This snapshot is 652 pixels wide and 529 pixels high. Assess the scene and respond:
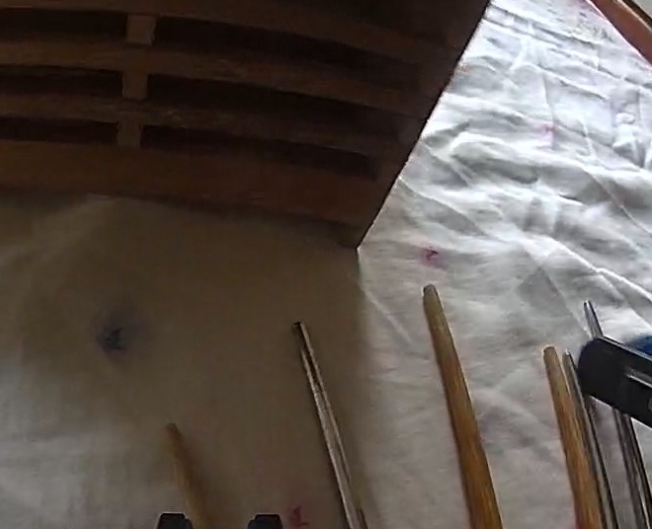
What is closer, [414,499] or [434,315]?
[414,499]

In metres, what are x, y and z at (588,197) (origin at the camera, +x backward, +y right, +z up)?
(-0.257, 0.118, 0.034)

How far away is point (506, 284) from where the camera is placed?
0.199 meters

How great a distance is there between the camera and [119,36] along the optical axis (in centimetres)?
12.4

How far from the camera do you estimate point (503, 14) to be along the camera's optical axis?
0.377 m

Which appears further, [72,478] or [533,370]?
[533,370]

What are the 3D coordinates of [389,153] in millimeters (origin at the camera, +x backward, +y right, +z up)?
(-161, 17, 30)

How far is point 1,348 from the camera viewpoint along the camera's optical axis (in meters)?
0.127

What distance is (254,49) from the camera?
133 millimetres

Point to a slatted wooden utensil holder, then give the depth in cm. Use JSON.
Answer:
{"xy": [144, 29], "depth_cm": 12.2}

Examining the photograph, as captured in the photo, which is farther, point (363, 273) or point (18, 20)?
point (363, 273)

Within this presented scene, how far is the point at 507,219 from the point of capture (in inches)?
8.78

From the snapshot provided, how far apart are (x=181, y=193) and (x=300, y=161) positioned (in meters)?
0.034

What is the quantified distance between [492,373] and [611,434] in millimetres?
49

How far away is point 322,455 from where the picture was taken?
0.454 feet

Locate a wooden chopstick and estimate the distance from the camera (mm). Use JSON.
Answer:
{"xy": [188, 462], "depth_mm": 126}

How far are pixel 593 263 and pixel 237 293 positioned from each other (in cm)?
14.7

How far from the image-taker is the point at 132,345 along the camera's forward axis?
0.458 feet

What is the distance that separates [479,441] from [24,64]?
0.483 ft
